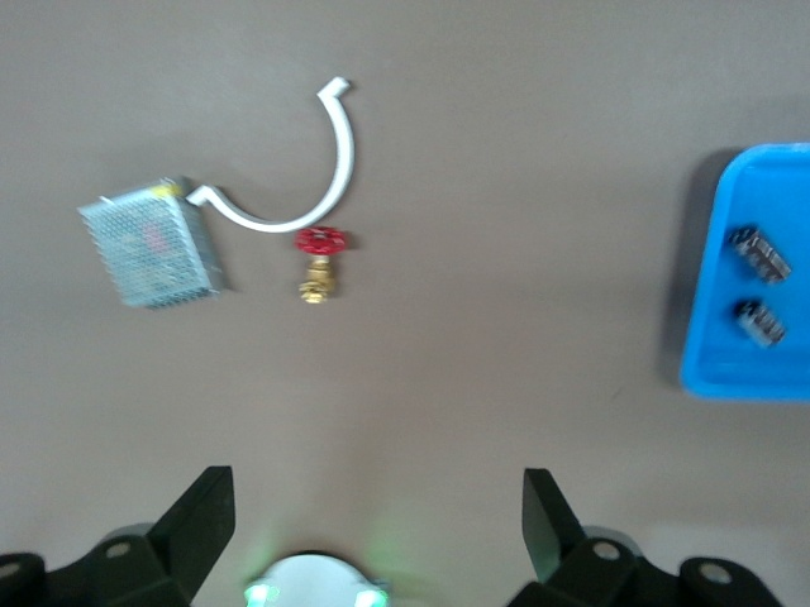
Query: Say whether the red-handled brass valve is left of the gripper.
Result: yes
Query: can u tell if the perforated metal box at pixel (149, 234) is left or right of gripper
Result: left
Query: you need to point at the red-handled brass valve - up or down in your camera picture?
Result: up
